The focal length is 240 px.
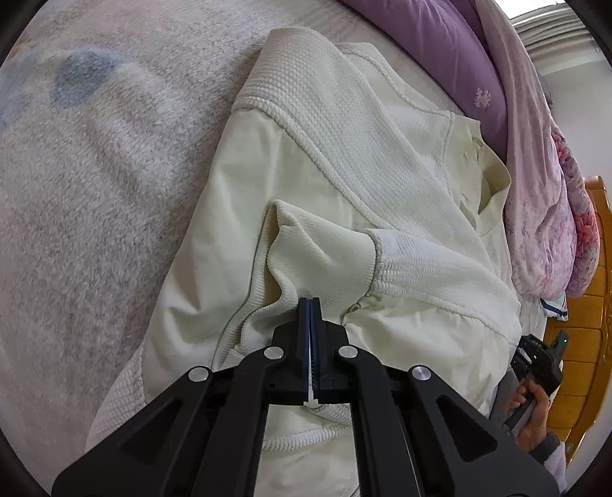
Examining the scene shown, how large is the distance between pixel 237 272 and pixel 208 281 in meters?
0.014

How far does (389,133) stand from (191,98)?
0.132 meters

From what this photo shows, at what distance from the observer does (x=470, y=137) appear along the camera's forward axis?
0.782 ft

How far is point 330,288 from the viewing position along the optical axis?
0.414ft

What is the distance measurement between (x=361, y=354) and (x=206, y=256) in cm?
7.3

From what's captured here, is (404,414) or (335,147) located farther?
(335,147)

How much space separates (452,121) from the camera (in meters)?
0.223

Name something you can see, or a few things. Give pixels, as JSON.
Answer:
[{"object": "fuzzy pale blanket", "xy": [93, 171]}, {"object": "purple pillow", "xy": [441, 55]}, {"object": "floral quilt", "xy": [545, 214]}]

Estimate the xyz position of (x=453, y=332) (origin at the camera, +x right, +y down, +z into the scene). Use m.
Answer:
(0.117, 0.067, 0.153)

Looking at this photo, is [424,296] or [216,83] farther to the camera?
[424,296]

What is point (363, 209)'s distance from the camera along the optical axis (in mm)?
145

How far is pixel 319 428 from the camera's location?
0.396ft

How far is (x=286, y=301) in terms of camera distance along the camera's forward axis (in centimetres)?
11.1

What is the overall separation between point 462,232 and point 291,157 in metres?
0.187

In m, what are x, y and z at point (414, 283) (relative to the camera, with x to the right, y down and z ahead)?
(0.069, 0.022, 0.139)

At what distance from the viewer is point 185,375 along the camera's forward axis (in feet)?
0.209

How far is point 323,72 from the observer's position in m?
0.105
